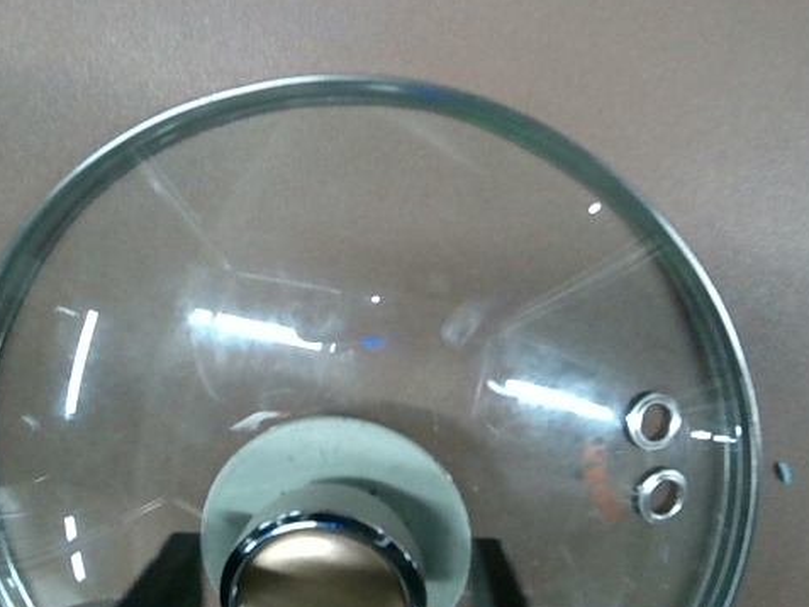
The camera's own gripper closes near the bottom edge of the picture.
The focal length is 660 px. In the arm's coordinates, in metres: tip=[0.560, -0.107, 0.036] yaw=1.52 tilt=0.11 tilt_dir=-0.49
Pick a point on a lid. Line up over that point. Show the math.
Lid: pixel (368, 307)
Where the gripper would land: (335, 588)
Gap right in the picture: about 0.008 m
Gap up in the picture: about 0.065 m
Picture right, in the arm's axes = (cos(yaw), sin(yaw)) = (cos(1.52), sin(1.52)) = (0.051, 0.999)
Picture up, in the arm's axes = (-sin(yaw), cos(yaw)) = (-0.999, 0.051)
Move = gap right * picture right + gap up * picture up = 0.008 * (0.051, 0.999) + 0.065 * (-0.999, 0.051) = (-0.065, 0.011) m
Target = tip + move = (0.560, -0.107) + (-0.065, 0.011) = (0.495, -0.096) m
Distance to move = sqrt((-0.065)^2 + 0.011^2) = 0.066 m
Lined up before moving (within 0.02 m)? 0.066 >= 0.02, so no
